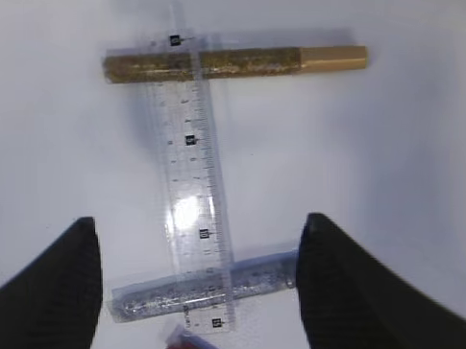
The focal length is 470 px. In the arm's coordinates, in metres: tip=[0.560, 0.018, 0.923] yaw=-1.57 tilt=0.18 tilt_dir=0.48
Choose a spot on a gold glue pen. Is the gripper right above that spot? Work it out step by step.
Gold glue pen: at (233, 61)
Spot straight below the gripper: (213, 111)
Error right in the picture ≈ 0.011 m
Error up in the picture ≈ 0.028 m
Picture right, in the arm's axes = (cos(yaw), sin(yaw)) = (cos(-1.57), sin(-1.57)) = (0.001, -1.000)
Picture up, in the arm's axes = (-sin(yaw), cos(yaw)) = (1.000, 0.001)
Move = error right × picture right + error up × picture up = 0.011 × (0.001, -1.000) + 0.028 × (1.000, 0.001) = (0.028, -0.011) m
Goal = tip + move = (0.560, 0.018) + (0.028, -0.011) = (0.588, 0.007) m
Length of the move = √(0.028² + (-0.011)²) = 0.030 m
Lined up (within 0.02 m)? 0.030 ≥ 0.02, so no
